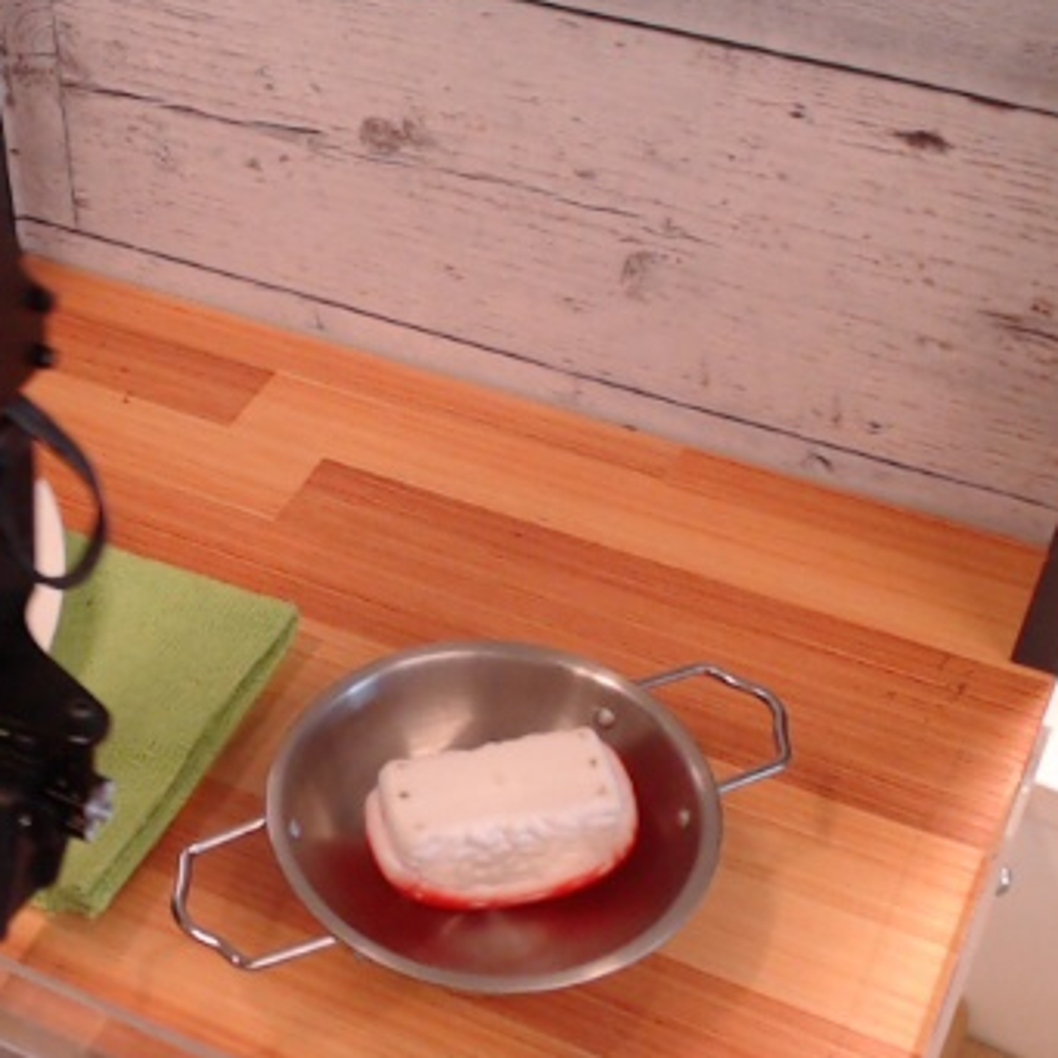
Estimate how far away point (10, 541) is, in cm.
38.6
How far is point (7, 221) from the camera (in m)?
0.331
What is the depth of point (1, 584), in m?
0.389
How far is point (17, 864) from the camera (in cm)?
38.3
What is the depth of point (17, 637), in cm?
38.7
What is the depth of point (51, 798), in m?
0.380
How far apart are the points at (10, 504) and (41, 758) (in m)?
0.052
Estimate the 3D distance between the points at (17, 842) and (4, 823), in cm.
0.6
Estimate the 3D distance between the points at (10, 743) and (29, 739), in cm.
0.4
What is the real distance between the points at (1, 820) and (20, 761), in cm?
1.2
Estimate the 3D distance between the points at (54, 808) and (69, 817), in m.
0.004
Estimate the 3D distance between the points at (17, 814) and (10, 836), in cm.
0.6
